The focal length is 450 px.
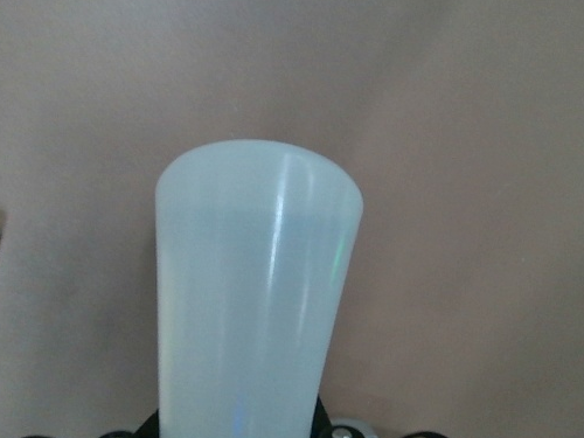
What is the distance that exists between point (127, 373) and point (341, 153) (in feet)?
0.661

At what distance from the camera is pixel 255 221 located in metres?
0.109

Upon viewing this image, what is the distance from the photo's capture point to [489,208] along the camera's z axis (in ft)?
1.069

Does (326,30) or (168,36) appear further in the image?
(326,30)

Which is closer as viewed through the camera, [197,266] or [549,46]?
[197,266]

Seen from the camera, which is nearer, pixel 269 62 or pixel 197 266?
pixel 197 266

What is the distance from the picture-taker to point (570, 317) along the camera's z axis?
1.269 ft

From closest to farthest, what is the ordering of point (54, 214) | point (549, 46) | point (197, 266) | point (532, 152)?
point (197, 266) → point (54, 214) → point (549, 46) → point (532, 152)

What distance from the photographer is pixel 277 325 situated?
113 millimetres

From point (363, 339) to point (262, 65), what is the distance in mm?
207

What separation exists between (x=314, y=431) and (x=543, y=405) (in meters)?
0.387

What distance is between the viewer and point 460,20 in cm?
27.3

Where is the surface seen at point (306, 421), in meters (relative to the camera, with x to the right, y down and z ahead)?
(0.004, 0.054, 0.120)

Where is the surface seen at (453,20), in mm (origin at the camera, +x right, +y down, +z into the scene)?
(96, -117, 272)

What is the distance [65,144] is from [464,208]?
0.844 feet

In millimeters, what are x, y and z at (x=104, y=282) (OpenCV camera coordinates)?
(-115, 39, 271)

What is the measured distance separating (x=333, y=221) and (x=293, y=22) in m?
0.167

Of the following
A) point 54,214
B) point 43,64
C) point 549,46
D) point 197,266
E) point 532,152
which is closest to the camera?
point 197,266

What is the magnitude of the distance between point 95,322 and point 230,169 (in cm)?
21.2

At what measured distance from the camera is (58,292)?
26.6 centimetres

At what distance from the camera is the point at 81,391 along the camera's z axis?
0.957 ft

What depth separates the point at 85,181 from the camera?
0.249 meters

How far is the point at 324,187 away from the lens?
122mm
